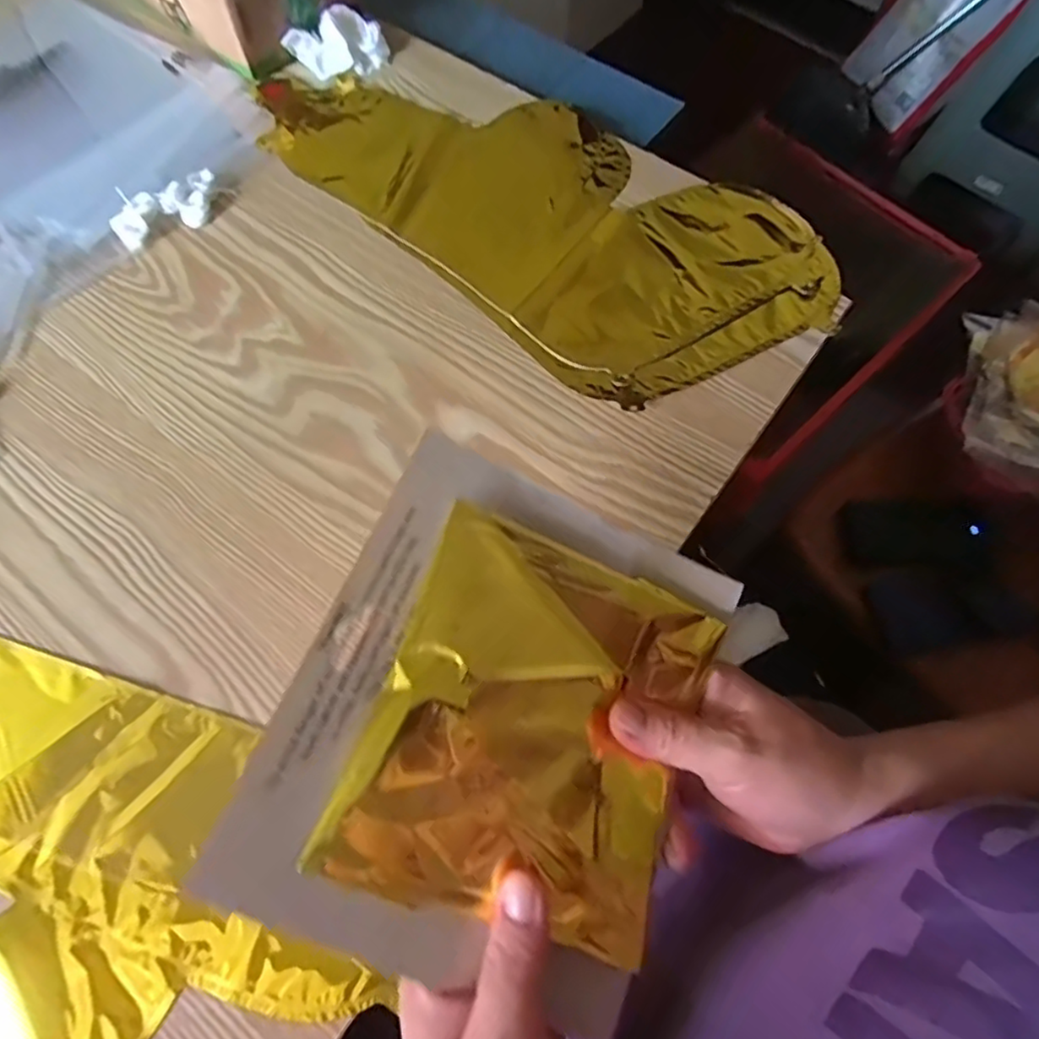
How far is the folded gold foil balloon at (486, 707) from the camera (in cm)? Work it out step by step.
Edge pixels: (536, 532), (403, 906)
Actual span across the line of sight ≈ 16.1 cm
Span in pixels = √((536 − 403)² + (906 − 532)²) = 397 px
Focal length ≈ 640 px
Distance = focal length × actual span / span in pixels = 640 × 16.1 / 397 = 26.0 cm
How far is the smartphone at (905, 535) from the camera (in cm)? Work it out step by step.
Edge pixels: (838, 532), (992, 537)
Actual span across the line of sight ≈ 17.1 cm
Span in pixels = √((992 − 838)² + (537 − 532)²) = 154 px
Distance = focal length × actual span / span in pixels = 640 × 17.1 / 154 = 71.1 cm
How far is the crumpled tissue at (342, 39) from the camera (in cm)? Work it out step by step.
Edge pixels: (301, 65), (379, 24)
Actual span across the line of sight ≈ 7.3 cm
Span in pixels = √((379 − 301)² + (65 − 24)²) = 88 px
Distance = focal length × actual span / span in pixels = 640 × 7.3 / 88 = 53.1 cm
